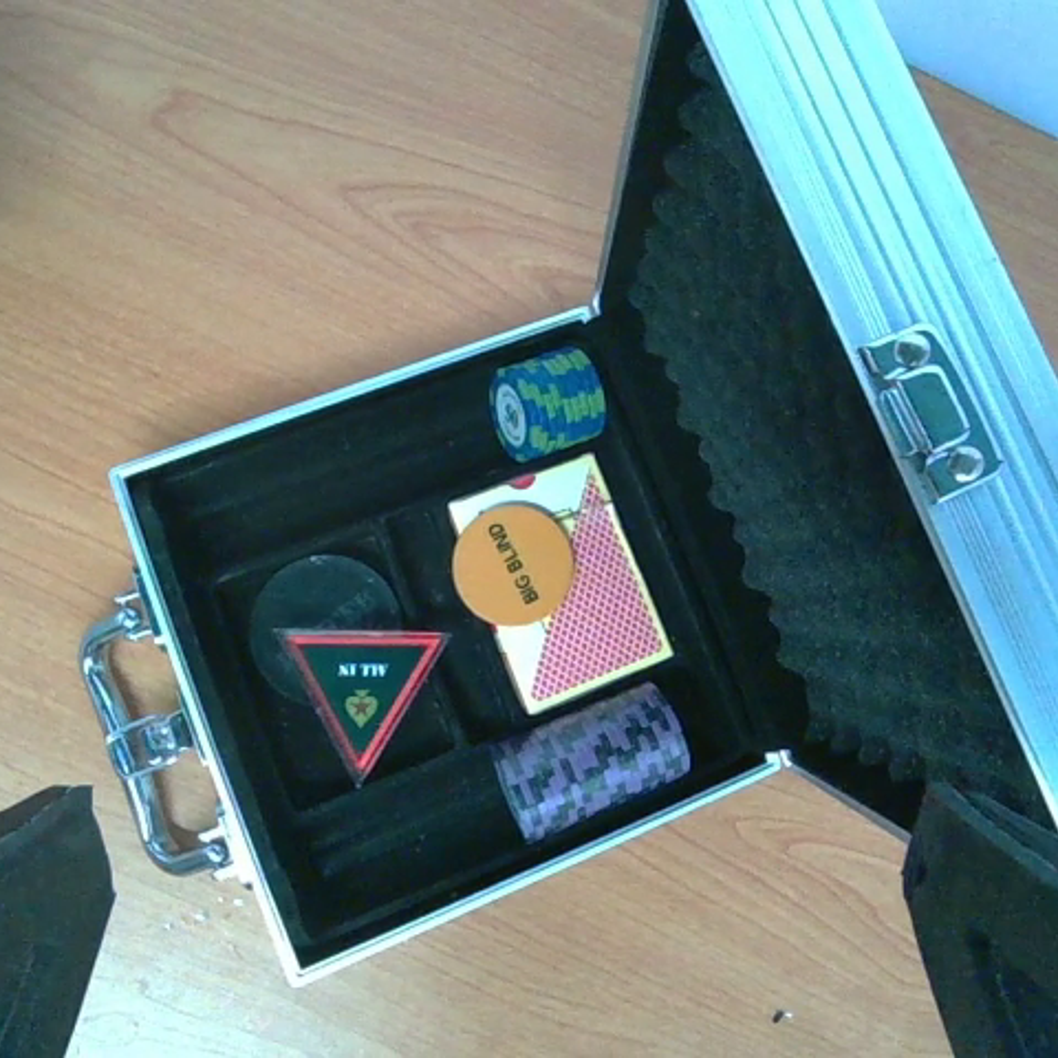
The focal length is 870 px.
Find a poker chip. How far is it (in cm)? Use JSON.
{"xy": [545, 397], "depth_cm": 34.5}
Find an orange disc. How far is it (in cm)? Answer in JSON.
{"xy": [514, 563], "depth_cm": 34.7}
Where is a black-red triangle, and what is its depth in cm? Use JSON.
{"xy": [362, 677], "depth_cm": 34.4}
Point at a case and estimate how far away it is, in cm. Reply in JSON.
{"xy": [902, 589], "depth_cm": 21.2}
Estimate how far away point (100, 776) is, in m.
0.344
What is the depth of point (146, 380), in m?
0.370
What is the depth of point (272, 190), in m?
0.389
